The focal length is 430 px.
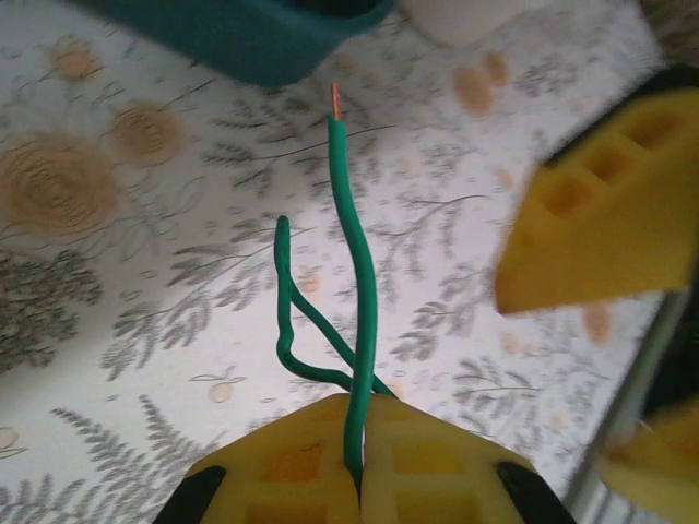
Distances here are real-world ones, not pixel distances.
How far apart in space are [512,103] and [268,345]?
262 mm

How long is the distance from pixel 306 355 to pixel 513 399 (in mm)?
148

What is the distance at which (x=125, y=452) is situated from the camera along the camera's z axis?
0.16m

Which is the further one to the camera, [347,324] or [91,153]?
[347,324]

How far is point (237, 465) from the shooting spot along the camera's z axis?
65mm

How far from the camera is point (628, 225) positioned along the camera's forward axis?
10.0 cm

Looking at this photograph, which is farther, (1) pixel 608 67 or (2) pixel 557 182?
(1) pixel 608 67

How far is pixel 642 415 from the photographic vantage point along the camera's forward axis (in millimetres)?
344

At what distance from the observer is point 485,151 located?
298mm

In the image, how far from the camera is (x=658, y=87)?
0.330 ft

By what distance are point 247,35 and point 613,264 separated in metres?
0.15

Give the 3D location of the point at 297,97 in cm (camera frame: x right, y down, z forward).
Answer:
(-3.0, -8.8, 22.5)

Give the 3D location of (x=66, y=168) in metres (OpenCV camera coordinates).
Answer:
(-0.112, -0.037, 0.165)

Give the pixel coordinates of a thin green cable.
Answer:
[366, 284]

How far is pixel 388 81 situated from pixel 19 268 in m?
0.21

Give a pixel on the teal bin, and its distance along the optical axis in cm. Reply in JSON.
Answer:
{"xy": [251, 38], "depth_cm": 16.4}

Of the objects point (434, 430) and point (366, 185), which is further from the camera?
point (366, 185)

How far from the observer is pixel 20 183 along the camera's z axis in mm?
156

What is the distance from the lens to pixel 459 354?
0.25 metres
